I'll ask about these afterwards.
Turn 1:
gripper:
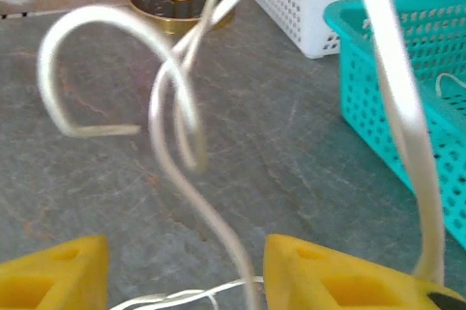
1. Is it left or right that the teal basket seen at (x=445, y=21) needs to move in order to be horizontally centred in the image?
Left
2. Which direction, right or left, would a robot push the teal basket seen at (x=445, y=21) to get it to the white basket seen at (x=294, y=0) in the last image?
Left
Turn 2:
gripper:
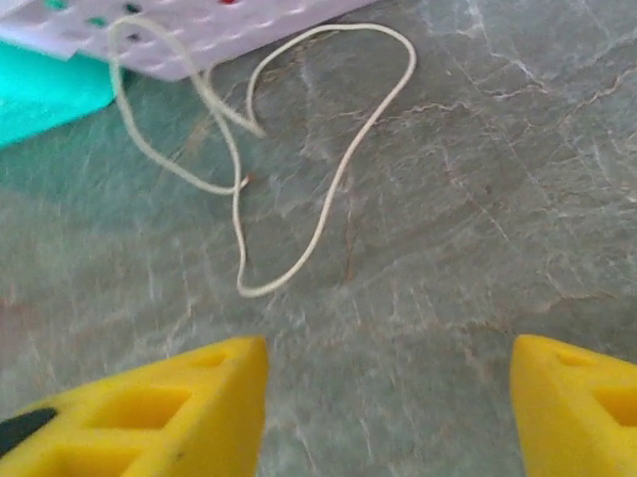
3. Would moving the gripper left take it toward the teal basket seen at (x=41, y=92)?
Yes
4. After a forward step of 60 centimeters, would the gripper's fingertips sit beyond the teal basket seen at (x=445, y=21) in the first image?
Yes
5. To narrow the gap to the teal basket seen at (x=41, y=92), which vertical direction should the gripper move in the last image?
Up
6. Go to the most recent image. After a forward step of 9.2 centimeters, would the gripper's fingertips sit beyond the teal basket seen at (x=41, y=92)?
No
